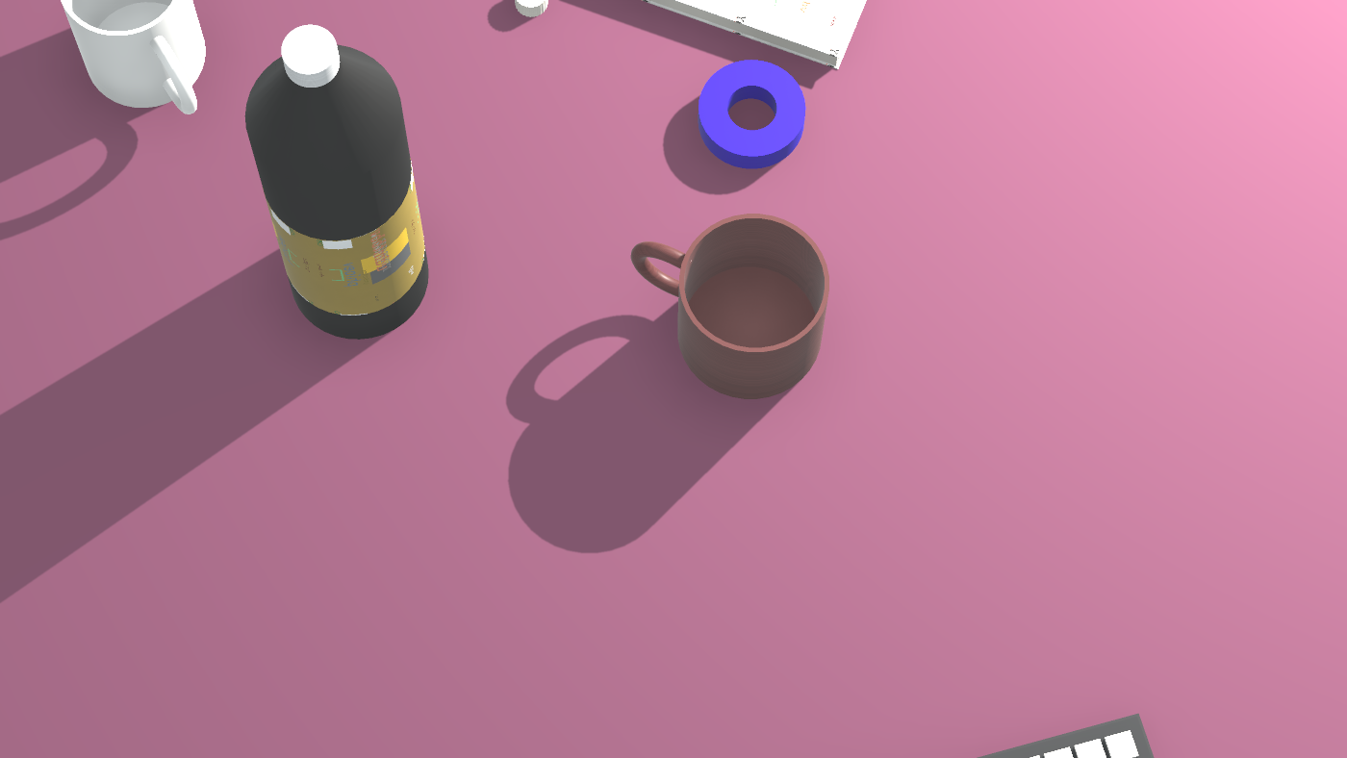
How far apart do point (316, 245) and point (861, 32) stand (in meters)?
0.424

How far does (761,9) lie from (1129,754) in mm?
540

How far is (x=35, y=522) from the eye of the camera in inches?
72.30

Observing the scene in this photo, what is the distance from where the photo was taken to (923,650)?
5.950 ft

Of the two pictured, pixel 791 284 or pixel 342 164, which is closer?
pixel 342 164

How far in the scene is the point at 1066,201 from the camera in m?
1.922

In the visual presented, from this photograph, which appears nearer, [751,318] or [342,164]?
[342,164]

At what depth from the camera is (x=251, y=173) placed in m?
1.922

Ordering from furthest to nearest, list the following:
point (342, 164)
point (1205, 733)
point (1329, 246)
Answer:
point (1329, 246) → point (1205, 733) → point (342, 164)

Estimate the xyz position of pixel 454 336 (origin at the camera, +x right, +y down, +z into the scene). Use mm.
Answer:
(-138, -27, 1884)

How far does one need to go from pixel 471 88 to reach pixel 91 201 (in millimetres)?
255

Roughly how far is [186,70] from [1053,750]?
698 millimetres

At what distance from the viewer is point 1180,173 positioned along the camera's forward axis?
1930mm

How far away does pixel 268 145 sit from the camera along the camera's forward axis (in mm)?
1661

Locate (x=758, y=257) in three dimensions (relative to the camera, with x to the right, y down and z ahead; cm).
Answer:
(5.4, -7.7, 188.3)

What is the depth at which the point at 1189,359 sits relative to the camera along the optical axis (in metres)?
1.884

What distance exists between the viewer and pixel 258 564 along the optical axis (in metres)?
1.828
